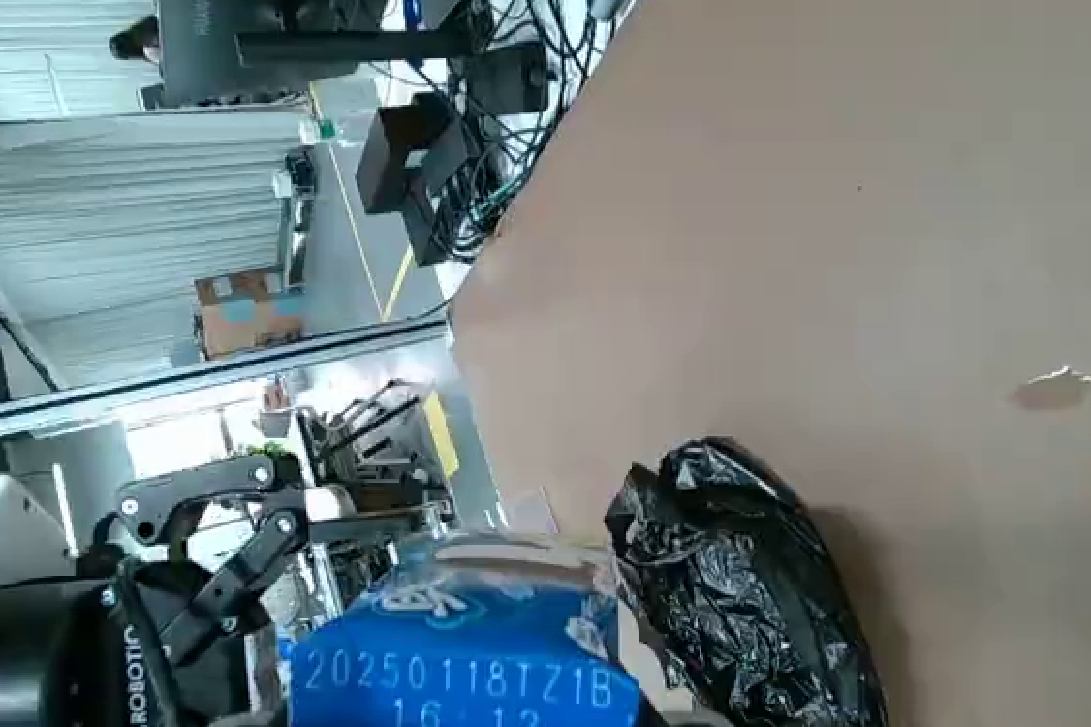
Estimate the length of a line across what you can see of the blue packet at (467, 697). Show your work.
Actual size ≈ 5.4 cm
Edge pixels: (291, 697), (640, 697)
Size in the image = 640 − 291 = 349 px
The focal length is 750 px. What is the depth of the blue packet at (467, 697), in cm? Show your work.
Depth = focal length × actual size / size in the image = 750 × 5.4 / 349 = 11.6 cm
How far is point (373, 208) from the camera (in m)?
1.32
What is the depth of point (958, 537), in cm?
54.7
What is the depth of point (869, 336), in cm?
58.0
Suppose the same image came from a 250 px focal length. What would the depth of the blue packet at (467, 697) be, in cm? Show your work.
Depth = focal length × actual size / size in the image = 250 × 5.4 / 349 = 3.9 cm
